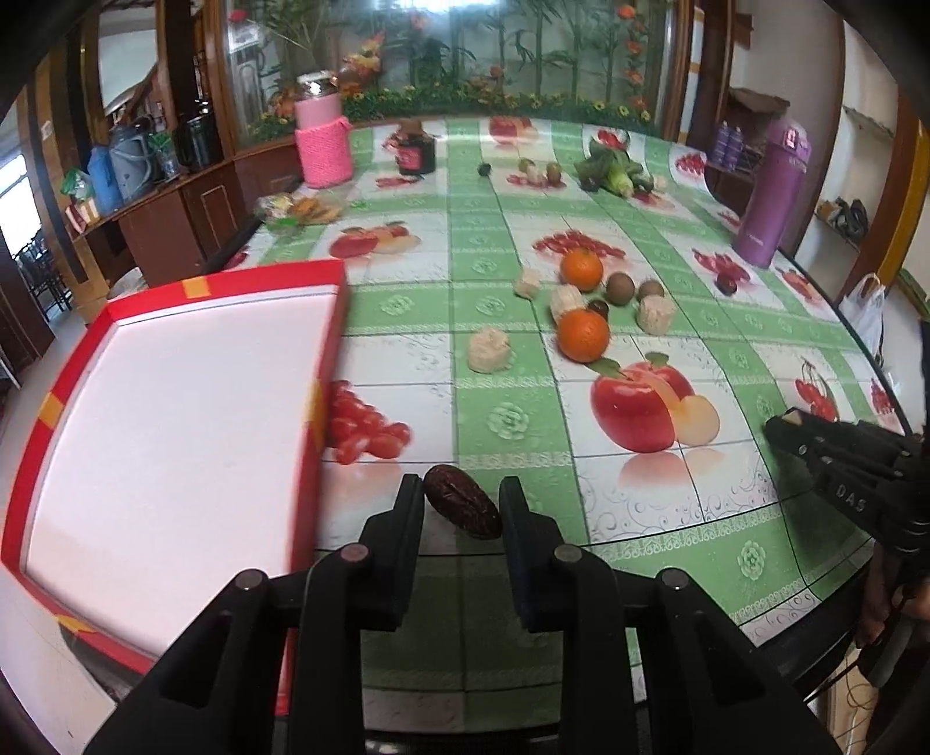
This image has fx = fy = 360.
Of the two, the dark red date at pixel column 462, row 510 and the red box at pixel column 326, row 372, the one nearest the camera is the dark red date.
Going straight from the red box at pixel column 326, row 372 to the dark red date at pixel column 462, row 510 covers 4in.
